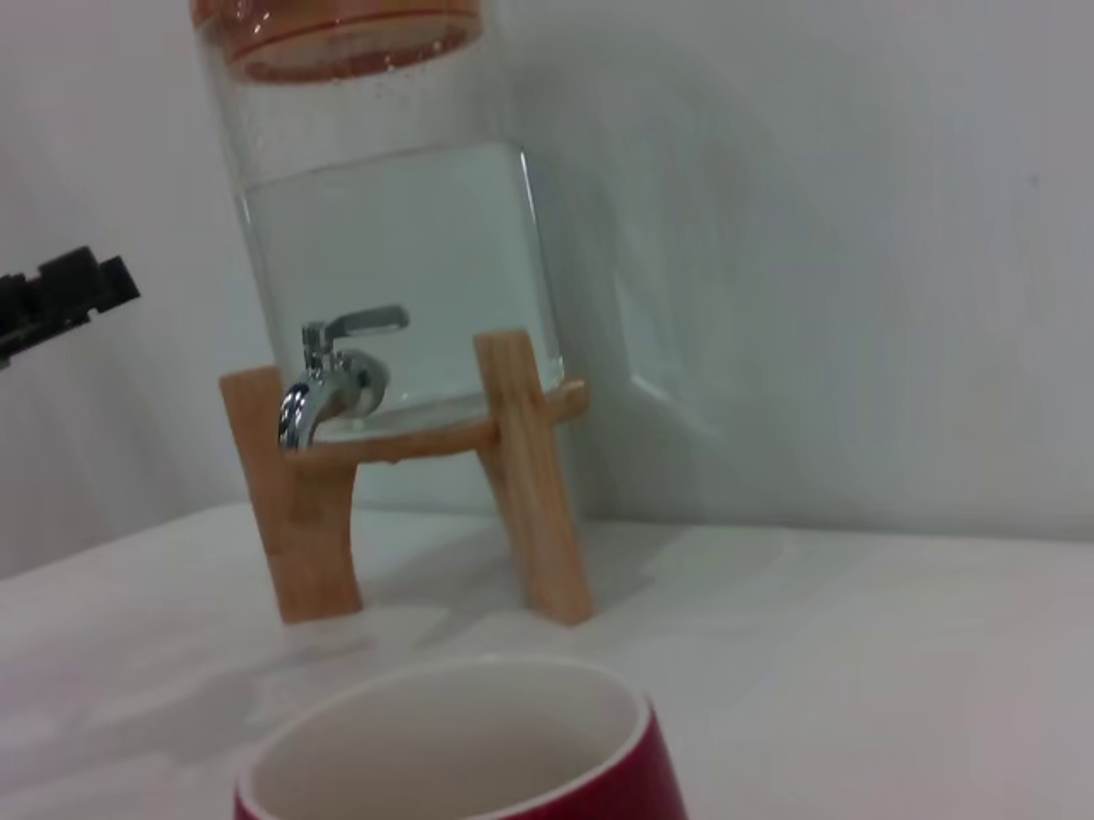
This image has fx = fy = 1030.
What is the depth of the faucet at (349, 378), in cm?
51.5
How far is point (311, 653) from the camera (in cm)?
53.2
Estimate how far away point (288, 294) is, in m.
0.505
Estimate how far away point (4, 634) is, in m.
0.677
